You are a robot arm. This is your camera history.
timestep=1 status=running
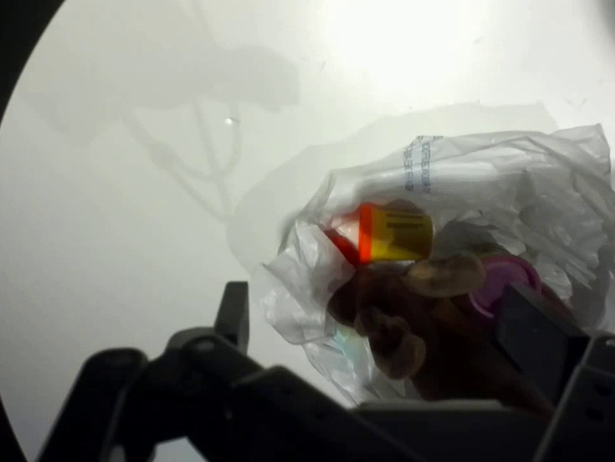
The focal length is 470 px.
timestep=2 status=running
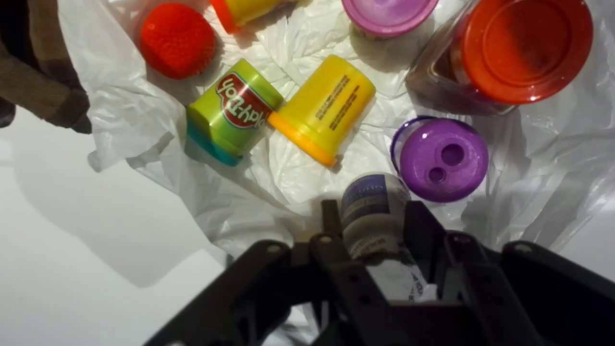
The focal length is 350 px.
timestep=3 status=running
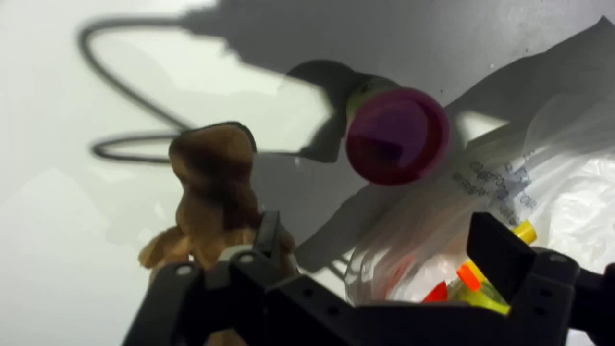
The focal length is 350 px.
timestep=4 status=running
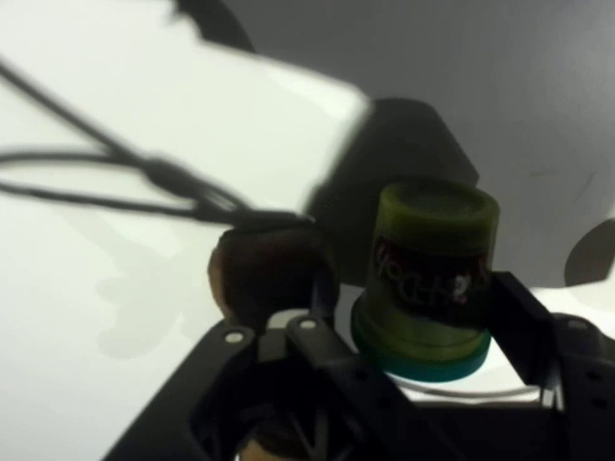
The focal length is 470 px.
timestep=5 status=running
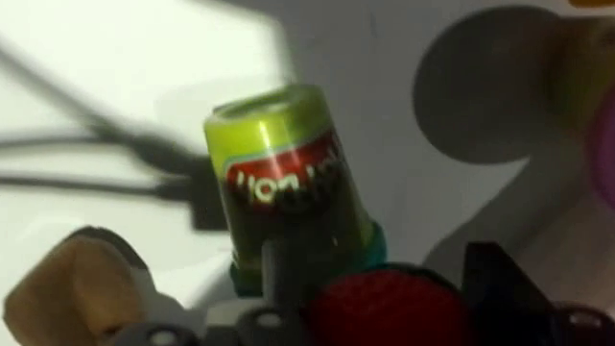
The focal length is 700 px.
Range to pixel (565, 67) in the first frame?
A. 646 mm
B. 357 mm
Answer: B.
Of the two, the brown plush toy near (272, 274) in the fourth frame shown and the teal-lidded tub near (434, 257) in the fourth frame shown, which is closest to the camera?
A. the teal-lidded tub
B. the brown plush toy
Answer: A.
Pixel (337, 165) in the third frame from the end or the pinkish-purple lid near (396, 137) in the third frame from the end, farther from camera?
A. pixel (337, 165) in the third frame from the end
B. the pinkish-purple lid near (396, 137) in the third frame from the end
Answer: A.
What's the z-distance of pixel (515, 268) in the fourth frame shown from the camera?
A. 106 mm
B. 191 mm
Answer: B.
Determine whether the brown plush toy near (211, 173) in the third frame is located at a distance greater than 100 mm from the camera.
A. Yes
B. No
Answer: A.
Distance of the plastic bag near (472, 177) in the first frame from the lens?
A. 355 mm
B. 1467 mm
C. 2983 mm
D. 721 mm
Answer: A.
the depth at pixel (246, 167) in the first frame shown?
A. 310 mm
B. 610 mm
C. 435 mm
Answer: C.
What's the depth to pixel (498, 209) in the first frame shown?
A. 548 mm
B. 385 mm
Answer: B.
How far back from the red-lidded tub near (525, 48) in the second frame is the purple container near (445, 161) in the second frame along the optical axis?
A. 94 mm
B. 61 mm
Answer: B.
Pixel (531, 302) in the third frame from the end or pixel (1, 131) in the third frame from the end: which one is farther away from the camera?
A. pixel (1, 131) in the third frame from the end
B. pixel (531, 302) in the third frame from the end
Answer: A.
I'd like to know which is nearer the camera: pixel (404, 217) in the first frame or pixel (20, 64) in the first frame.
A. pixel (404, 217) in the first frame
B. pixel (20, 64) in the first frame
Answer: A.
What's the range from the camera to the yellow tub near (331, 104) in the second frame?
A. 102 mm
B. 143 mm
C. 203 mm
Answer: C.
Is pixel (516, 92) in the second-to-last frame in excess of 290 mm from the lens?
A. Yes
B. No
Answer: B.
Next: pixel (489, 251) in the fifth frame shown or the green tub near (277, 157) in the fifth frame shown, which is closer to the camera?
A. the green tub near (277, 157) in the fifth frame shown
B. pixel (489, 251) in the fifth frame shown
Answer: B.
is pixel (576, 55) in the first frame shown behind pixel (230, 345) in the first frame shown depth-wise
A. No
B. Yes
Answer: B.
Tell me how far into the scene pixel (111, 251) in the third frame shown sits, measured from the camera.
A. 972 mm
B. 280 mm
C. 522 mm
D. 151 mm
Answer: B.
